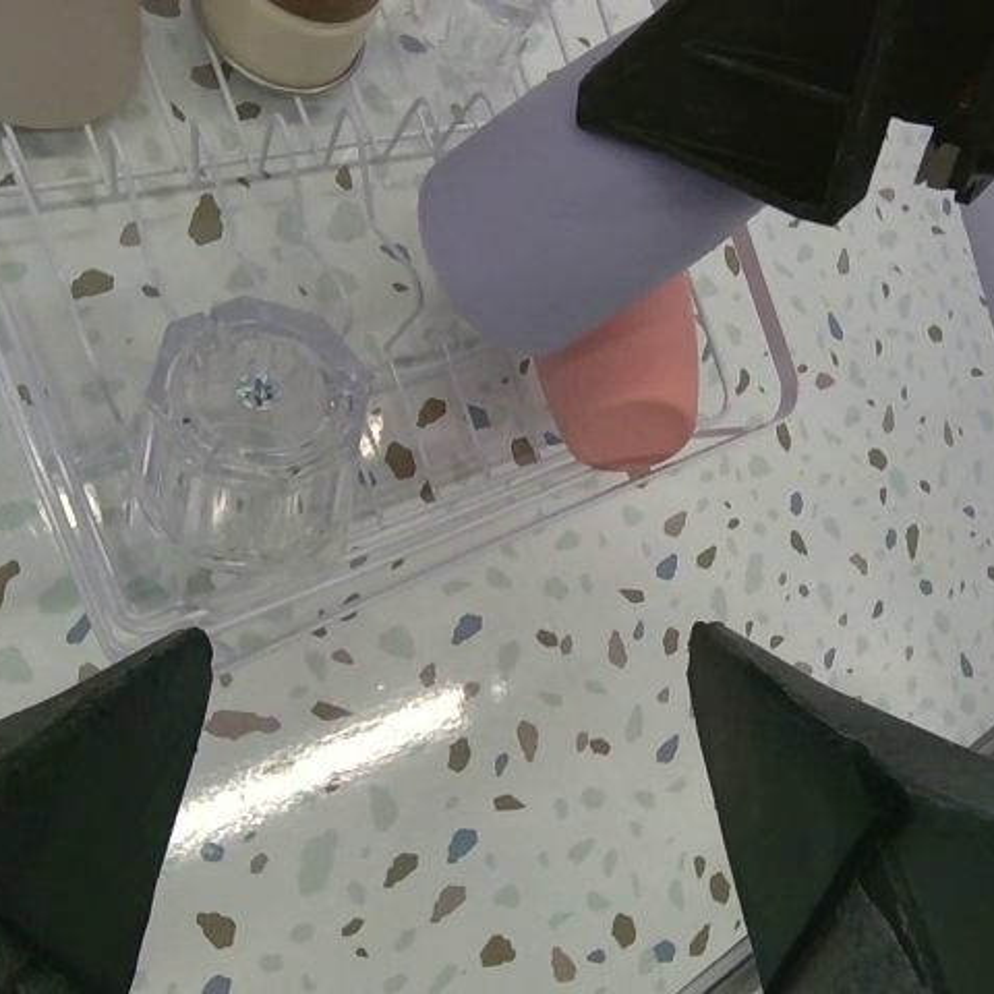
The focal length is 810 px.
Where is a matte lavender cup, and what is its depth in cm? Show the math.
Pixel: (553, 226)
Endpoints: (501, 115), (641, 298)
Size in pixels = sqrt((641 - 501)^2 + (298 - 115)^2) = 230 px
True size: about 6.9 cm
Depth = focal length * true size / size in pixels = 810 * 6.9 / 230 = 24.3 cm
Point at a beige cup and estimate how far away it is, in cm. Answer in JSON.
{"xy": [30, 63], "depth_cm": 27.7}
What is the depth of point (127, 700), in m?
0.112
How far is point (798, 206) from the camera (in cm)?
17.8
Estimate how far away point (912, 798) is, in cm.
7.3
